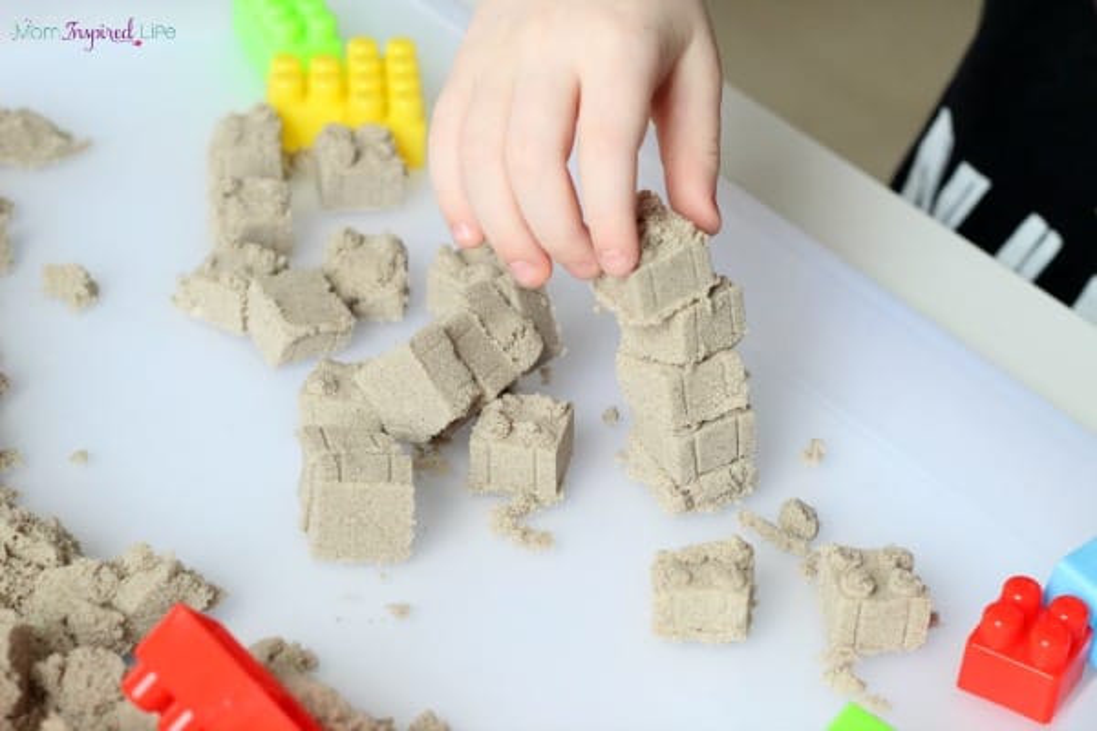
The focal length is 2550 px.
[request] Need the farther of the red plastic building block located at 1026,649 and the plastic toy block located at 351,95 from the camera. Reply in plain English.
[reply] Of the red plastic building block located at 1026,649 and the plastic toy block located at 351,95, the camera is farther from the plastic toy block.
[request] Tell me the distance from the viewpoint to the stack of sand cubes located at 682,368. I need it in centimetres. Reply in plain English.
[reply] Along the camera's viewing axis, the stack of sand cubes located at 682,368 is 73.1 cm out.
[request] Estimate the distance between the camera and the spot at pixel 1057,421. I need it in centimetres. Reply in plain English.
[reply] The estimated depth of the spot at pixel 1057,421 from the camera is 77.6 cm.
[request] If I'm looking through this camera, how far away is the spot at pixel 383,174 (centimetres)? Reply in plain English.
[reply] The distance between the lens and the spot at pixel 383,174 is 84.2 cm.
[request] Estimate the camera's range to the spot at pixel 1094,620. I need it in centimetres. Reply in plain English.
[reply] By my estimate, the spot at pixel 1094,620 is 70.4 cm from the camera.
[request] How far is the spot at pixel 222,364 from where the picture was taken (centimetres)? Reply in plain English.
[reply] The spot at pixel 222,364 is at a depth of 79.6 cm.
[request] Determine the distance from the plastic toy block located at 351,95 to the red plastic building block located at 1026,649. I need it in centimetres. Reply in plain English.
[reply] Measured in 3D, the distance from the plastic toy block located at 351,95 to the red plastic building block located at 1026,649 is 30.9 cm.
